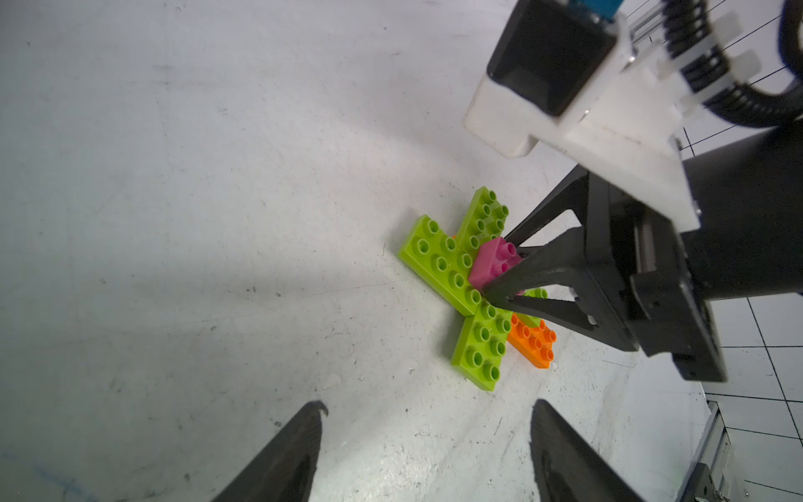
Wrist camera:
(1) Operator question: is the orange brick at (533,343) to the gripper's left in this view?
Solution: no
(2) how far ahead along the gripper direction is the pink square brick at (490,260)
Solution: 10 centimeters
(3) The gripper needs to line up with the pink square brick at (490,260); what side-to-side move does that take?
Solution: right: 5 centimeters
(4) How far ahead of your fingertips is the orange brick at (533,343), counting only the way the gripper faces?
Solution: 10 centimeters
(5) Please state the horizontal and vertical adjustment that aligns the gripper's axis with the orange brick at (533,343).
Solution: right: 9 centimeters and down: 7 centimeters
